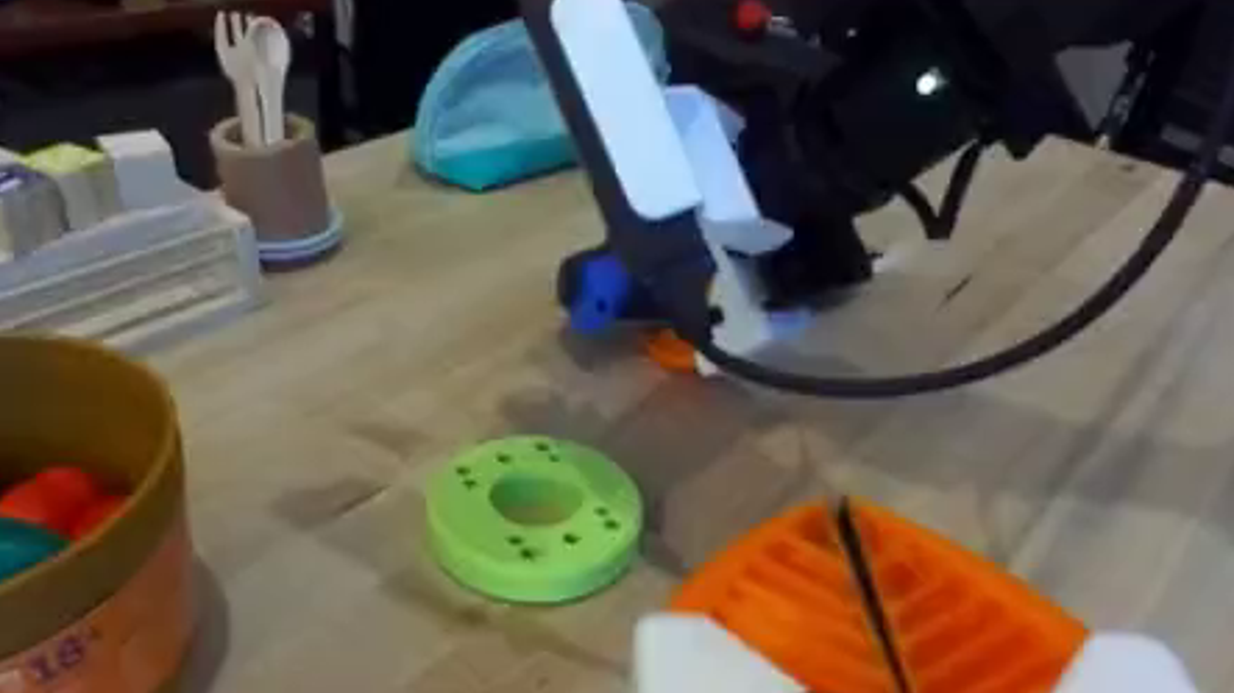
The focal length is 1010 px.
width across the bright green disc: 8.4 cm
